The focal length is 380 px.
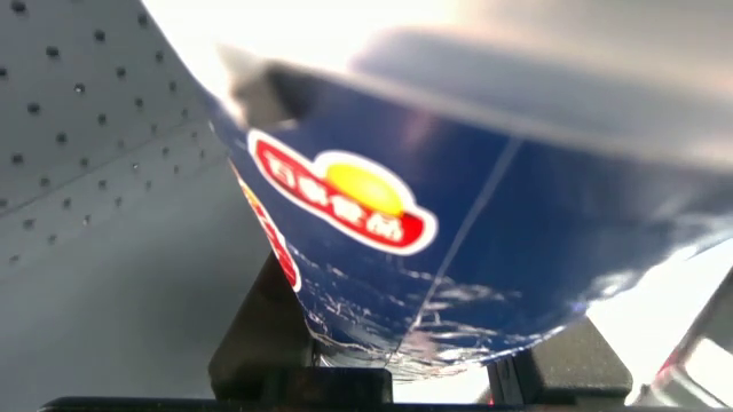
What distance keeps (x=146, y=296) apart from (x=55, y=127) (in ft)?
0.41

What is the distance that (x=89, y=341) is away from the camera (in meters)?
0.25

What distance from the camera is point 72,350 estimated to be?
243 mm

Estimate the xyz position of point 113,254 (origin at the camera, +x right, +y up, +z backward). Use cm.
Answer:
(-18.9, -3.3, -27.7)

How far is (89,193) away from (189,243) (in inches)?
2.92

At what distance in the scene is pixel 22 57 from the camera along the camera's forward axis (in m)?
0.18

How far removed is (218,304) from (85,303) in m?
0.09

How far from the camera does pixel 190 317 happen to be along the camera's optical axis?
0.26 metres

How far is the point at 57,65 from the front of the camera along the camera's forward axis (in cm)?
19.6

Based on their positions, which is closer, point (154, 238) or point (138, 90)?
point (138, 90)

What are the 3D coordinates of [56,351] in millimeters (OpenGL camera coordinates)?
(-203, -92, -241)

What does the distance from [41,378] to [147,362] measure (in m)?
0.06

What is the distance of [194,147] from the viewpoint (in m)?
0.30

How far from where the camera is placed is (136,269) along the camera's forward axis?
0.28m

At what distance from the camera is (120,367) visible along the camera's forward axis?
242mm

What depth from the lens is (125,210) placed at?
11.33 inches

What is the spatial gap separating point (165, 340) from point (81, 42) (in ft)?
0.62

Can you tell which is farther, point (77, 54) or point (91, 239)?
point (91, 239)

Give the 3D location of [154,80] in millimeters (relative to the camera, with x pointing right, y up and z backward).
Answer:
(-137, 84, -239)

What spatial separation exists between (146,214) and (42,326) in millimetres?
98

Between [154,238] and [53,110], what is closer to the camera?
[53,110]
